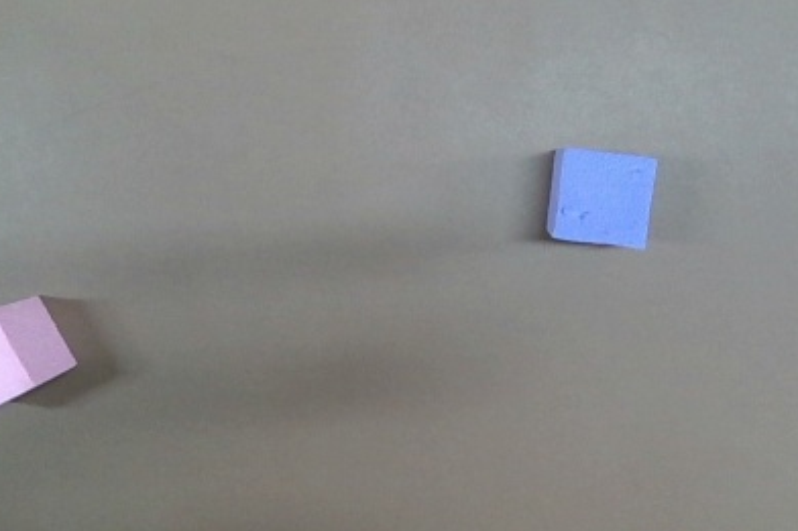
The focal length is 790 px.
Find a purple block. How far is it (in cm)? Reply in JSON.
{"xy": [601, 202], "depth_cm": 50.3}
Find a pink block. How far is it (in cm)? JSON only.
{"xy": [7, 350], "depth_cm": 52.1}
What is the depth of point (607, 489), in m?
0.589
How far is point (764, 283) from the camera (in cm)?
56.9
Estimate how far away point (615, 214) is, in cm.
50.4
